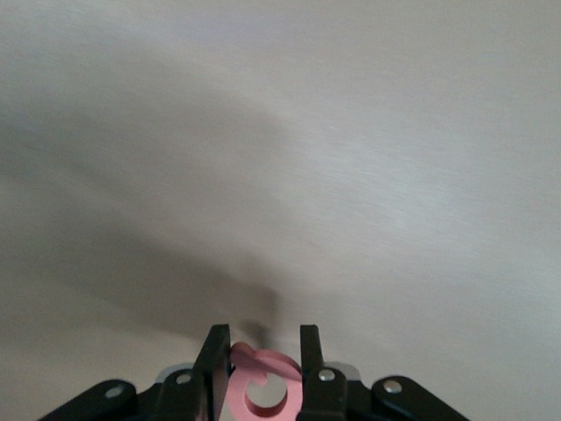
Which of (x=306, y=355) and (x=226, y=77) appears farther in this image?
(x=226, y=77)

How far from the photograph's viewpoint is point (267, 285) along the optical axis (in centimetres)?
17.8

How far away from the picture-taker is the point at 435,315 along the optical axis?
18.8 cm

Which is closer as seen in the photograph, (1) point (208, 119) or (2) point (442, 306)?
(1) point (208, 119)

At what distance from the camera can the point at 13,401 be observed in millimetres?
175

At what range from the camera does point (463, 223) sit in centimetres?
18.2

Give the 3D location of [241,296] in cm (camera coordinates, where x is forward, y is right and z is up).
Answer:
(17.7, -1.8, -4.0)

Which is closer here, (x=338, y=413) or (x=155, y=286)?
(x=338, y=413)

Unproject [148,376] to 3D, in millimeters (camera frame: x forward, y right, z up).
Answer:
(179, -62, -77)

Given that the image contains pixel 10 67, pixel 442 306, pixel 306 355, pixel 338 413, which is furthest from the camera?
pixel 442 306

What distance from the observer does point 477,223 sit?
0.182 metres

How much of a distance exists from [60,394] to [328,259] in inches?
5.43

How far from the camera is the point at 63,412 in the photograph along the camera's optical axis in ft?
0.333

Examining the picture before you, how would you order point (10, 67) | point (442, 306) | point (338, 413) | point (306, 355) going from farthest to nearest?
point (442, 306) > point (10, 67) > point (306, 355) > point (338, 413)

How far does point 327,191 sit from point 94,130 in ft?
0.337

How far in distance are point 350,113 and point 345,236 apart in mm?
56

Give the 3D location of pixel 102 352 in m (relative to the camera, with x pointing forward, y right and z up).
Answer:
(0.175, -0.081, -0.065)

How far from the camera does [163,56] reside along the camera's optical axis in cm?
15.8

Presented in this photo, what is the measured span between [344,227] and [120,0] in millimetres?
135

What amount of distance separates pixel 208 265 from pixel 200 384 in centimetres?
6.5

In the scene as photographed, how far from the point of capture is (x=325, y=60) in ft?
0.538

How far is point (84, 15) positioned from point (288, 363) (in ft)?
0.527

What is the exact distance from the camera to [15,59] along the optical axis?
15.3cm
